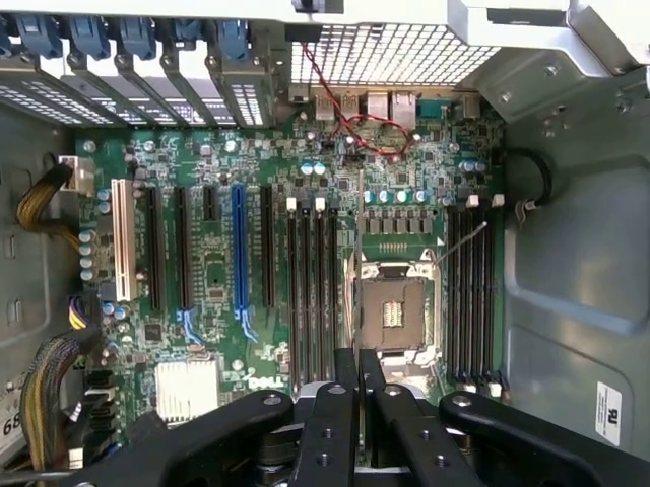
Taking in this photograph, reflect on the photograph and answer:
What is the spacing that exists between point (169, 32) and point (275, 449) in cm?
18.0

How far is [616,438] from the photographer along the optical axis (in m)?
0.212

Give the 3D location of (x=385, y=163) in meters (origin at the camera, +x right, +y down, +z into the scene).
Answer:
(0.047, -0.065, 0.307)

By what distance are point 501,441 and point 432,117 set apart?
261 millimetres

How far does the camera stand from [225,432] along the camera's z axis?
0.290 ft

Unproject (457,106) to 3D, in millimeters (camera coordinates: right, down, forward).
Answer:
(101, -108, 301)

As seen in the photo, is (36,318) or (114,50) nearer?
(114,50)

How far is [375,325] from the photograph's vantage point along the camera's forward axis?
1.022 feet

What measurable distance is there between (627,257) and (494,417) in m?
0.155

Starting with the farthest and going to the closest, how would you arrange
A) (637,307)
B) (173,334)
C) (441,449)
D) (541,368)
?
1. (173,334)
2. (541,368)
3. (637,307)
4. (441,449)

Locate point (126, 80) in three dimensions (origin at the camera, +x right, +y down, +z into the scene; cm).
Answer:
(-9.7, -8.3, 19.5)

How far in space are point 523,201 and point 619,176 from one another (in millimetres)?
91

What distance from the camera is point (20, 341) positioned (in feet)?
0.776

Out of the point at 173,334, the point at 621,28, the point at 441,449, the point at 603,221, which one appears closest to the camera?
the point at 441,449

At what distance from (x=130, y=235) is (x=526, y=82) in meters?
0.271

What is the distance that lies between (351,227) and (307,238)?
1.40 inches

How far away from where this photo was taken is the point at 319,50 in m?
0.208

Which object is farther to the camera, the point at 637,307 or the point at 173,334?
the point at 173,334

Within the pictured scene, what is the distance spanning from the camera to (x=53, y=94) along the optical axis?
0.689ft

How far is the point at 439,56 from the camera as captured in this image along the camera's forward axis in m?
0.218

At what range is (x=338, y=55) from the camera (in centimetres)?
21.5

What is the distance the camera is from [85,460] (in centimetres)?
25.8

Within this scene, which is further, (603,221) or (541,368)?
(541,368)
